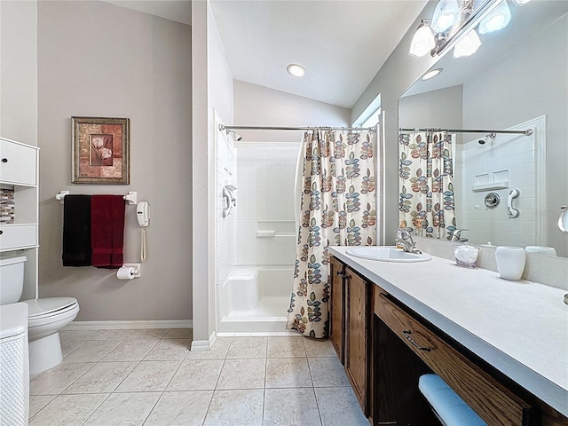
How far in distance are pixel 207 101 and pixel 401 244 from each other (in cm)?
176

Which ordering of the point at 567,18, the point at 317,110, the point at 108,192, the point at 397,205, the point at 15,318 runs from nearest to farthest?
1. the point at 567,18
2. the point at 15,318
3. the point at 397,205
4. the point at 108,192
5. the point at 317,110

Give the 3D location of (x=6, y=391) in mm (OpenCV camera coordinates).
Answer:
(-1230, 793, 1163)

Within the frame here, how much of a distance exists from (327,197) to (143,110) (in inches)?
72.7

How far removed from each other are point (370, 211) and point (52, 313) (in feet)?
7.99

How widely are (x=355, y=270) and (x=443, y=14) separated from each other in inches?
58.0

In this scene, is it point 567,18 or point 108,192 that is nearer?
point 567,18

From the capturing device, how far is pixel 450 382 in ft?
2.26

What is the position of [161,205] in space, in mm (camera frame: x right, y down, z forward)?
(-1126, -70, 2420)

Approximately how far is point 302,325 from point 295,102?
8.07 feet

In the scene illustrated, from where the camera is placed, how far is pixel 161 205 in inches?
95.3

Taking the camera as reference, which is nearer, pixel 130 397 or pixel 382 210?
pixel 130 397

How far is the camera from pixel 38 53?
2324 millimetres

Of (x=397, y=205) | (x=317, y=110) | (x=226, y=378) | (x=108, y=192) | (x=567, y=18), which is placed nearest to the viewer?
(x=567, y=18)

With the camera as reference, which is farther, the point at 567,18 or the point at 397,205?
the point at 397,205

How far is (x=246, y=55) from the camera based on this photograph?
8.45ft

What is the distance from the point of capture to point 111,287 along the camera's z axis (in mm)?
2400

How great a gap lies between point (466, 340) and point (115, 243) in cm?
253

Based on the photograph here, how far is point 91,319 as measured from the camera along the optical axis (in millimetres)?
2391

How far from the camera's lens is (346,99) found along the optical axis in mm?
2996

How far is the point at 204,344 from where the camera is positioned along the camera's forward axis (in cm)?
201

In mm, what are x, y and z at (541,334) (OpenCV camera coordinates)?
(566, 266, 576)

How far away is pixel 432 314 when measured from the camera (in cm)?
74
